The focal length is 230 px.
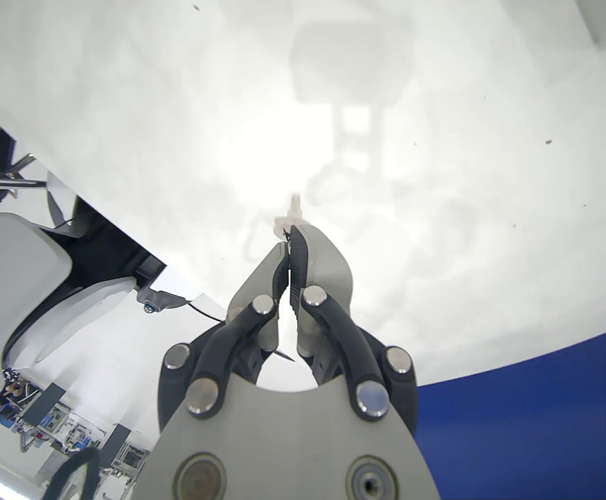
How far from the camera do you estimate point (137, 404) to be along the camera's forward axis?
3.100 m

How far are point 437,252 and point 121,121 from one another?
0.975ft

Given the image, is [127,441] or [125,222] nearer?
[125,222]

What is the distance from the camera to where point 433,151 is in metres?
0.153

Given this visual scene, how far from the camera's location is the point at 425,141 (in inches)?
5.93

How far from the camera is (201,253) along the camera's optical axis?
255mm

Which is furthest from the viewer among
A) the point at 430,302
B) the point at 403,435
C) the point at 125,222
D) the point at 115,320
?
the point at 115,320

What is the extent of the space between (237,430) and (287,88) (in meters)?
0.179

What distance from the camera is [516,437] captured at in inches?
9.01

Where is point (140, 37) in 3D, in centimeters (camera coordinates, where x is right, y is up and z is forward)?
(-11.4, 14.5, 15.1)

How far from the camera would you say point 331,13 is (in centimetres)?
12.5

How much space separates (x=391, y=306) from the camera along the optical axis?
0.238 meters

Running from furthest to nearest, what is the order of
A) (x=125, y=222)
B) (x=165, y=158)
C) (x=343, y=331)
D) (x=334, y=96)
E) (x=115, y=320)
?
(x=115, y=320)
(x=125, y=222)
(x=165, y=158)
(x=334, y=96)
(x=343, y=331)

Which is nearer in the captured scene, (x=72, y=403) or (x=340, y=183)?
(x=340, y=183)

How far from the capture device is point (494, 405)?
10.40 inches

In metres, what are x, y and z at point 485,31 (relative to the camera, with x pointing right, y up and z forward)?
(0.105, 0.116, 0.113)

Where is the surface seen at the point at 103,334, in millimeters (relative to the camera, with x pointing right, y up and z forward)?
(-1894, -933, 2095)

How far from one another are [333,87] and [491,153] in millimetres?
115

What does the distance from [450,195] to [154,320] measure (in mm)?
2065

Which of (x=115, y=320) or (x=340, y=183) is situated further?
(x=115, y=320)

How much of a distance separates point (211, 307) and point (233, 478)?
1474mm

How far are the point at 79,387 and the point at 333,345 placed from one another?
547.2 cm

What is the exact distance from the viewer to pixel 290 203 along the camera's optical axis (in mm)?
198
